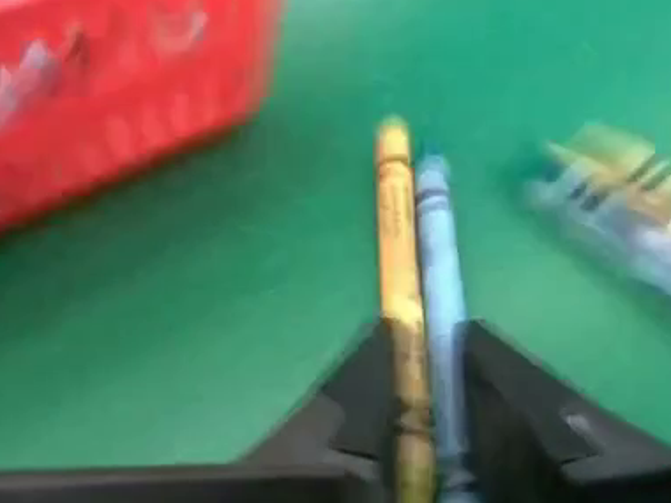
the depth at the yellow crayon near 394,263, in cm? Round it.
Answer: about 11 cm
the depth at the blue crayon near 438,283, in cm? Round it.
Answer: about 11 cm
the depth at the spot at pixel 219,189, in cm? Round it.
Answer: about 12 cm
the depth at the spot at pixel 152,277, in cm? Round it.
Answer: about 11 cm
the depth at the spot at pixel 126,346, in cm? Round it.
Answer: about 11 cm
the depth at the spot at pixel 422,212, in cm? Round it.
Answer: about 12 cm
